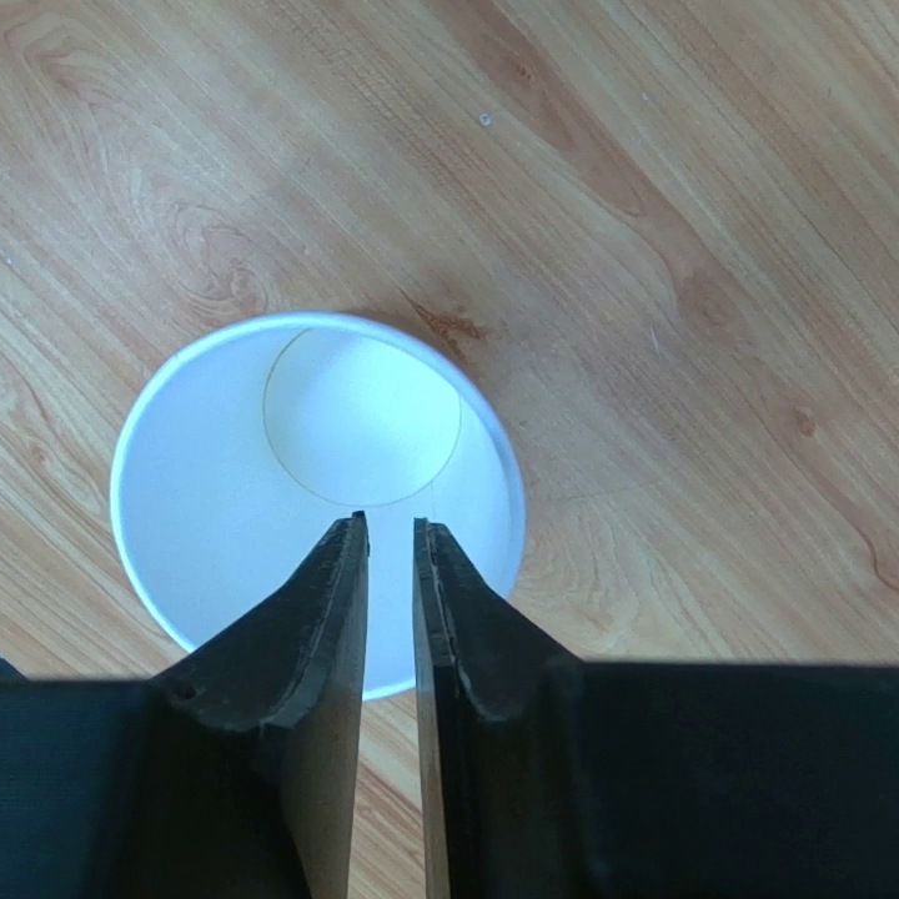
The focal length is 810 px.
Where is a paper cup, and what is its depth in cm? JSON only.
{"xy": [307, 420], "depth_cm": 25.3}
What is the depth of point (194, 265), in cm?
24.7
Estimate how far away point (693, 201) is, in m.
0.23
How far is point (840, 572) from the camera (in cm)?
26.0
